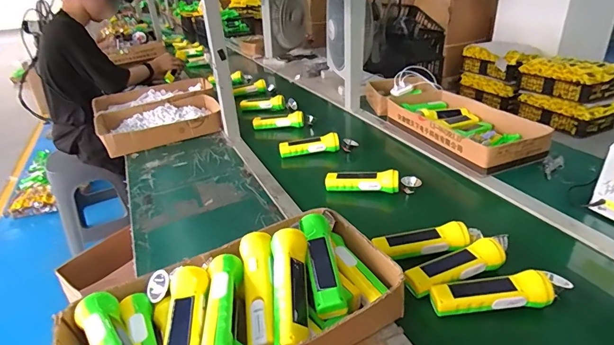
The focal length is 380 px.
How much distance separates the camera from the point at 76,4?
4.852 ft

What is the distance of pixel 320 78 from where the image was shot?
5.488ft

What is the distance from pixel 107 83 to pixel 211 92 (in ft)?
1.768

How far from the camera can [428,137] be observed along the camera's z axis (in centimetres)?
99.5

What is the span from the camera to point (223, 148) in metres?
1.095

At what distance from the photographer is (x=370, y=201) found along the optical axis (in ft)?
2.810

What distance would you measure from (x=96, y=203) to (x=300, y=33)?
1.401 metres

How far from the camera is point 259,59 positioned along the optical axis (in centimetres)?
208.2

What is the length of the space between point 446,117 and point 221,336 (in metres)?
0.892

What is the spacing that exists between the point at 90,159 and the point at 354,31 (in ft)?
3.755

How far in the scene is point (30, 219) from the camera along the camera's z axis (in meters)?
2.026

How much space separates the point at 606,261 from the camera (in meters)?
0.723

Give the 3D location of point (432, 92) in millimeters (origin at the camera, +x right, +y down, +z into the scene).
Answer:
(409, -261, 1225)

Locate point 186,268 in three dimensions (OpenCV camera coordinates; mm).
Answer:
(-172, 138, 536)

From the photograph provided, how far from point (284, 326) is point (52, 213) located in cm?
213.8

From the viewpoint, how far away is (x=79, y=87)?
156.1 centimetres

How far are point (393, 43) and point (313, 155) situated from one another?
1019mm

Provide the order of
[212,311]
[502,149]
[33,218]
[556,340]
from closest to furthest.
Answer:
[212,311] < [556,340] < [502,149] < [33,218]

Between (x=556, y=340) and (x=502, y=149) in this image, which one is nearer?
(x=556, y=340)

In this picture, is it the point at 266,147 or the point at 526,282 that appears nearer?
the point at 526,282

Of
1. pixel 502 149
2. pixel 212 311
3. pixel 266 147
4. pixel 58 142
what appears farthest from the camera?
pixel 58 142

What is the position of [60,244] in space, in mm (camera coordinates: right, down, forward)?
(-1327, 390, 2025)

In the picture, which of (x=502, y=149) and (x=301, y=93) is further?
(x=301, y=93)
